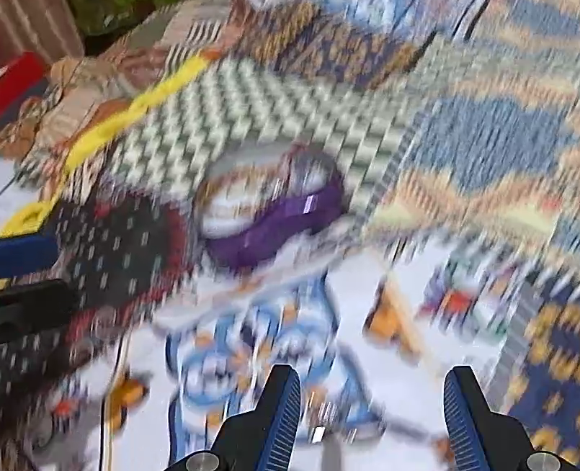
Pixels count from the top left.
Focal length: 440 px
Euclidean pixel (322, 416)–pixel (222, 99) (m) ... 0.32
pixel (516, 109) depth (m) ... 0.32
pixel (510, 208) distance from viewpoint (m) ... 0.23
camera-to-pixel (60, 396) distance (m) ... 0.19
depth to pixel (86, 112) (m) ... 0.80
pixel (86, 112) ↔ pixel (516, 109) distance (m) ... 0.78
farther one between pixel (322, 416) and pixel (222, 99) ... pixel (222, 99)
pixel (195, 156) z distance from camera (m) ... 0.36
